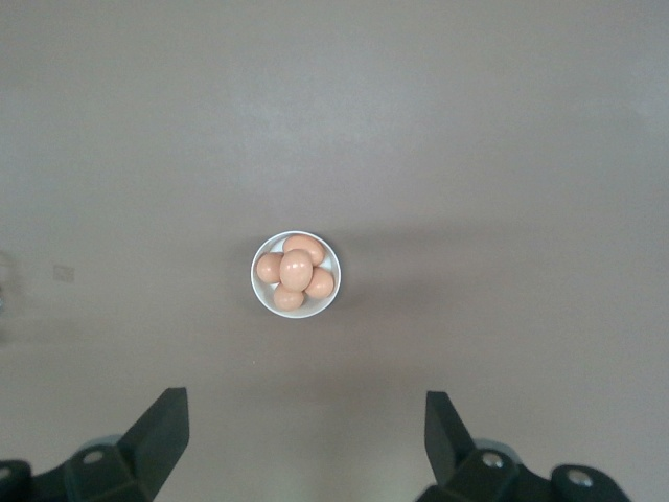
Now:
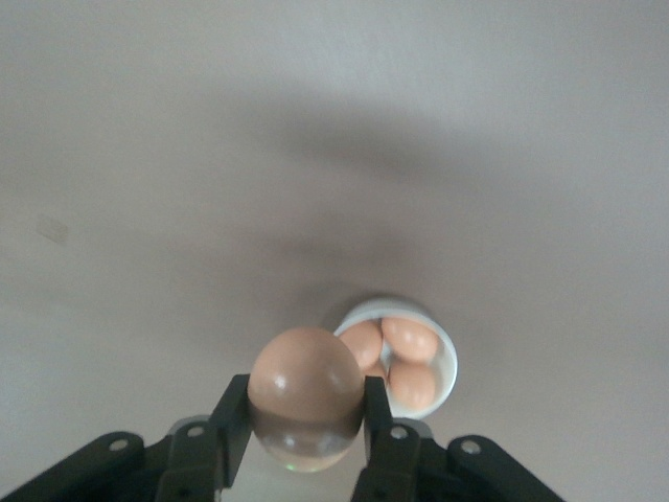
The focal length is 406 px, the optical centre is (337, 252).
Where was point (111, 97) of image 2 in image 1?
[78, 175]
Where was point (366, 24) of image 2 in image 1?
[203, 81]
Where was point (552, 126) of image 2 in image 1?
[328, 94]
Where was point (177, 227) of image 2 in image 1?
[140, 240]
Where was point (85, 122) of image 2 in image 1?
[67, 195]
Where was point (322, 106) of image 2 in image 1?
[198, 133]
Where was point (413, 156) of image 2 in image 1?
[260, 141]
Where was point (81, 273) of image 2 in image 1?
[89, 297]
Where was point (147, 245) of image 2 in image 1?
[125, 260]
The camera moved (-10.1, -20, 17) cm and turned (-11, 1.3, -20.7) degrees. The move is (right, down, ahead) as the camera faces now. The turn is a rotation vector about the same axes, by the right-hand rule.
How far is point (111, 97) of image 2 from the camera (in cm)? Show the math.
Match in image 1: (78, 175)
Lens distortion: small
Without the rotation = (78, 175) rotated by (11, -1.3, 20.7) degrees = (106, -10)
Shift in y = -10 - 97 = -107 px
Pixels from centre = -10 - 252 = -262 px
Depth = (focal length × move down - pixels from centre × move ahead) / shift = (406 × (-20) - (-262) × 17) / (-107) = (-8120 - (-4454)) / (-107) = -3666 / (-107) = 34.3 cm
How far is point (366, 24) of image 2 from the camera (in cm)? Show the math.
Match in image 1: (203, 81)
Lens distortion: small
Without the rotation = (203, 81) rotated by (11, -1.3, 20.7) degrees = (269, -65)
Shift in x = 269 - 366 = -97 px
Pixels from centre = 269 - 337 = -68 px
Depth = (focal length × move right - pixels from centre × move ahead) / shift = (406 × (-10.1) - (-68) × 17) / (-97) = (-4100.6 - (-1156)) / (-97) = -2944.6 / (-97) = 30.4 cm
